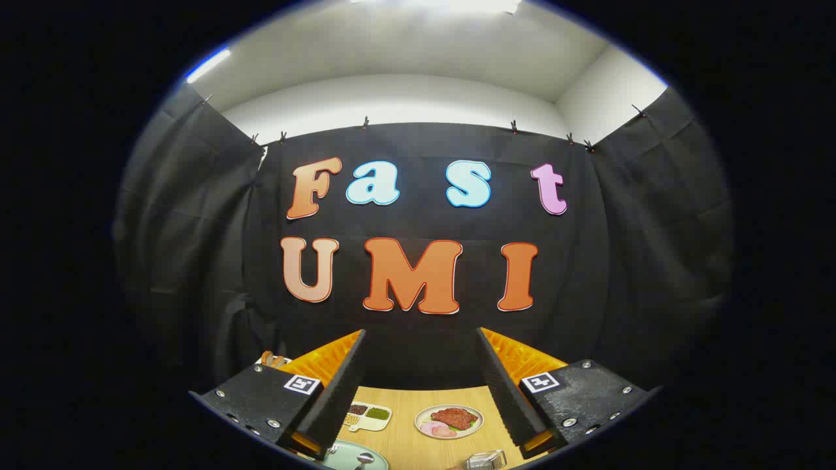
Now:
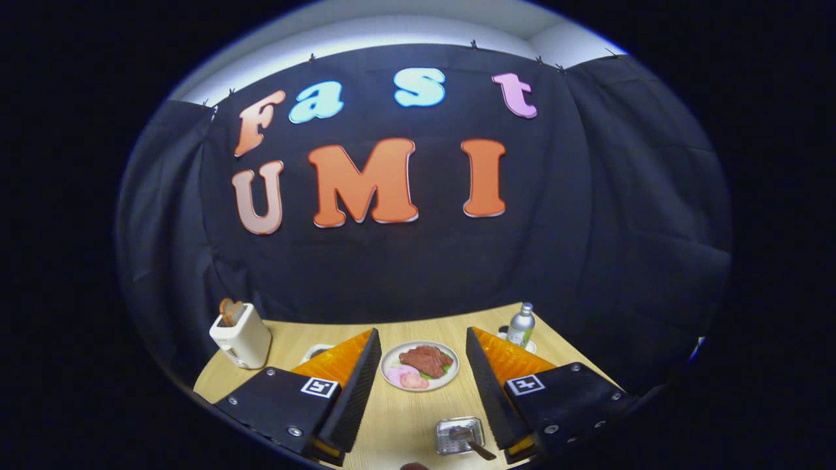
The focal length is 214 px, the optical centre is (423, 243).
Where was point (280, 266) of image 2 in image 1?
[319, 332]
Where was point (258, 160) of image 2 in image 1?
[312, 230]
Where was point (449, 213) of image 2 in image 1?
[484, 307]
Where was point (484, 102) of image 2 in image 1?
[522, 200]
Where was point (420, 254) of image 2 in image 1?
[455, 340]
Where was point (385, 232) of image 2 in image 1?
[426, 319]
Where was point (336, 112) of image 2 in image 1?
[392, 201]
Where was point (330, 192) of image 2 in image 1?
[383, 282]
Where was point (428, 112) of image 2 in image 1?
[475, 212]
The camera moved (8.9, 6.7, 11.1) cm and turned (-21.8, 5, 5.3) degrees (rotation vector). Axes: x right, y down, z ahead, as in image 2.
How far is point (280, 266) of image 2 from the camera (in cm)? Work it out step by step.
Same point in image 1: (319, 332)
Lens distortion: too large to triangulate
Depth ≈ 71.2 cm
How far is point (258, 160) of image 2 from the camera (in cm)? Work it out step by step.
Same point in image 1: (312, 230)
Lens distortion: too large to triangulate
Depth ≈ 58.0 cm
